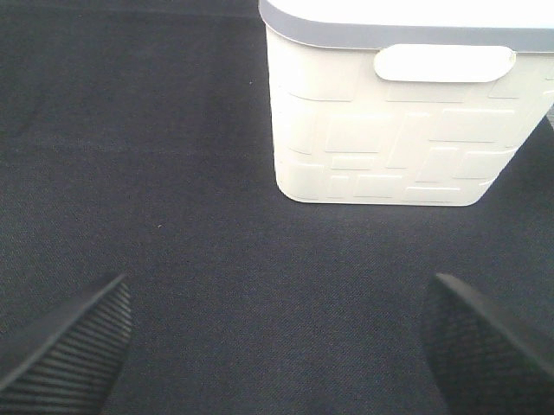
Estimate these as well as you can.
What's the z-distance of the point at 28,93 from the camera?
48.7 centimeters
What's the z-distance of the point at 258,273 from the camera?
36.0 centimeters
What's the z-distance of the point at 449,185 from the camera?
37.1 centimeters
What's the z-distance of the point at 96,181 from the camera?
41.2 centimeters
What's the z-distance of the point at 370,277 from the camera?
36.1 centimeters
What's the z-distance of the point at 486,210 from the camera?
40.9 centimeters
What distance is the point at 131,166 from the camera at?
42.6 centimeters
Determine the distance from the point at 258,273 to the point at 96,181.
18.1 centimeters
